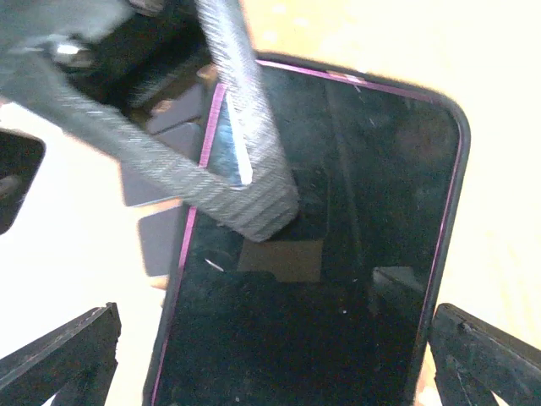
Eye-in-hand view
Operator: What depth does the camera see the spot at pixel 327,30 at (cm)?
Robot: 24.9 centimeters
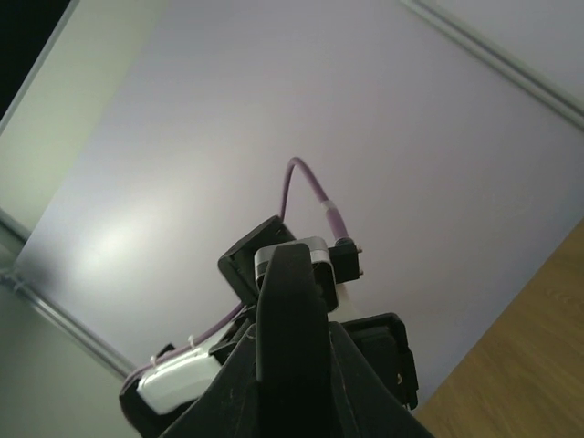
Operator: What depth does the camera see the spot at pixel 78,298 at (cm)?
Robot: 85.2 centimeters
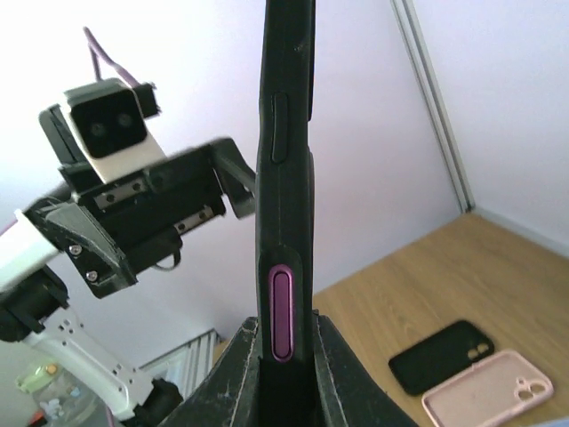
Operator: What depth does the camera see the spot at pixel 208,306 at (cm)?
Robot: 88.0 centimeters
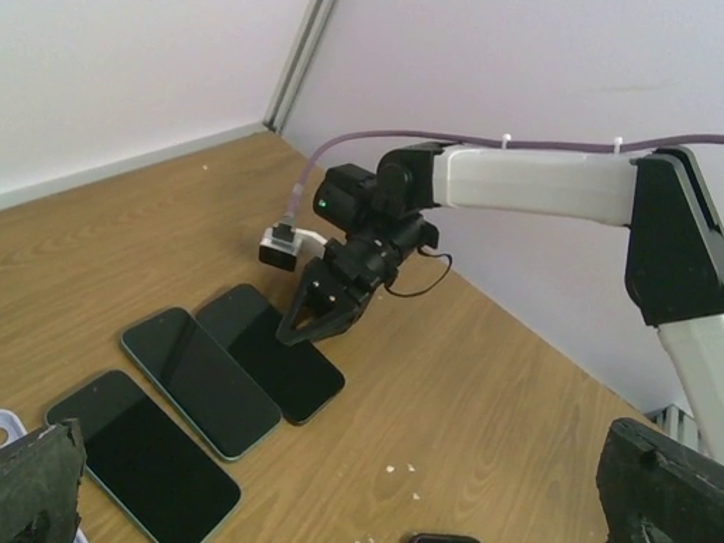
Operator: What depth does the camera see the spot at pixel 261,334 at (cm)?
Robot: 53.4 centimeters
